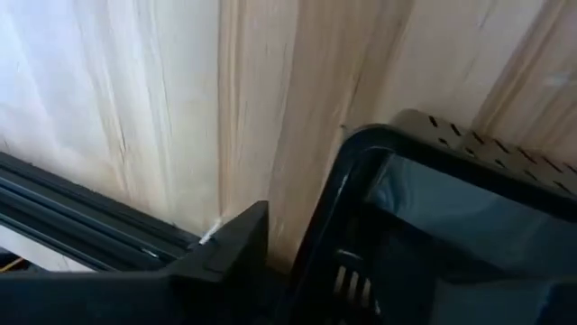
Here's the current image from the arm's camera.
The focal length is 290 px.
* **closest between the spot at x=383, y=273 and the spot at x=405, y=89:** The spot at x=383, y=273.
* **depth of the spot at x=219, y=202:** 172mm.
* **camera-to-spot at x=465, y=18 distance:** 87mm.
* **direct distance the spot at x=383, y=273–the spot at x=212, y=69:** 103mm.
